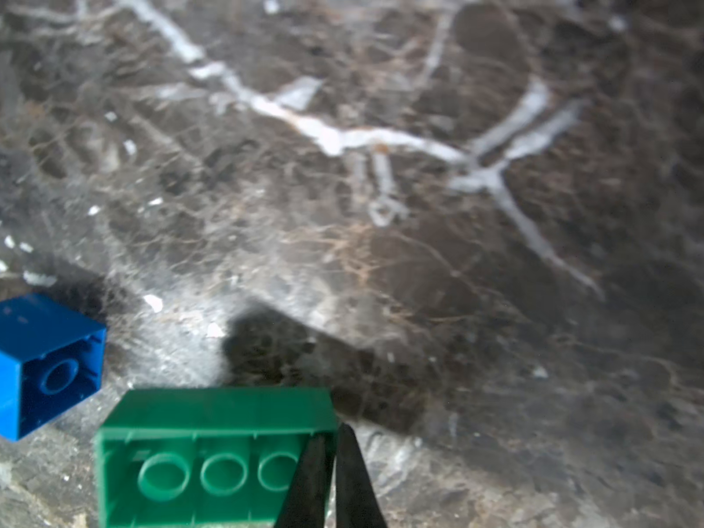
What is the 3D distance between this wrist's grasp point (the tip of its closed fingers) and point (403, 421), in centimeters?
2.9

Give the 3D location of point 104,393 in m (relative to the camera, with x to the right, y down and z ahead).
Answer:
(-0.112, 0.054, 0.122)

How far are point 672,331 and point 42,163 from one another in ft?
0.723

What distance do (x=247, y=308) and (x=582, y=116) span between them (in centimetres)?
11.4

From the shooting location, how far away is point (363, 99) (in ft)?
0.296

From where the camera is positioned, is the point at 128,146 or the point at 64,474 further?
the point at 64,474

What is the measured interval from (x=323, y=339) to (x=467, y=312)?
48mm

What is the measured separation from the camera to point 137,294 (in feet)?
0.367

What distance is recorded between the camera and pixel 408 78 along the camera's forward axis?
0.088m

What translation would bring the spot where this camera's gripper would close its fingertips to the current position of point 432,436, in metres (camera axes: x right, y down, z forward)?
(0.036, 0.003, 0.012)

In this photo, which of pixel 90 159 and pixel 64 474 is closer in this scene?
pixel 90 159

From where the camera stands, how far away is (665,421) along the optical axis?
0.095 meters

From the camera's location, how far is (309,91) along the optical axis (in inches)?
3.61

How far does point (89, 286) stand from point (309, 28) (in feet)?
0.409

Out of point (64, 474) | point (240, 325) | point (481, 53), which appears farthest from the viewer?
point (64, 474)

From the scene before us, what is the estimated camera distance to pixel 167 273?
108mm

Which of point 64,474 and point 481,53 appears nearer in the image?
point 481,53

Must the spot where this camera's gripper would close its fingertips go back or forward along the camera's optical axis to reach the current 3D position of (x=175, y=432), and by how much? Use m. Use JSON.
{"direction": "back", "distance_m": 0.017}

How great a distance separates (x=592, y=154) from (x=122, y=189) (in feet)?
0.498

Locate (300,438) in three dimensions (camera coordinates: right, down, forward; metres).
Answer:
(-0.016, 0.048, 0.085)

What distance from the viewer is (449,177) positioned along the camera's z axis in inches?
3.59

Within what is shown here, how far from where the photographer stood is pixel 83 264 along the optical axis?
113mm

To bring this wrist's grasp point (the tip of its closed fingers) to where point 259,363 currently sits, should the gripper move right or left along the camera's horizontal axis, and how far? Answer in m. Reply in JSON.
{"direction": "left", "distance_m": 0.028}

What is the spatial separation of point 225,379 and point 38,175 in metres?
0.108

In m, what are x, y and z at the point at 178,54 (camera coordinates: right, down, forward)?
(-0.058, -0.065, 0.095)

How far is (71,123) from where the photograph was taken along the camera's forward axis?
10.4 cm

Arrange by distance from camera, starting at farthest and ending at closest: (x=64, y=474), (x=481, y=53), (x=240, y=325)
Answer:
(x=64, y=474) > (x=240, y=325) > (x=481, y=53)
